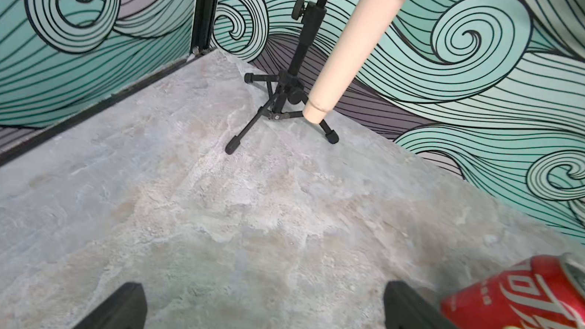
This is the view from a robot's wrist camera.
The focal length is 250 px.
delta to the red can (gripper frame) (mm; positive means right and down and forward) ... [202, 73, 50]
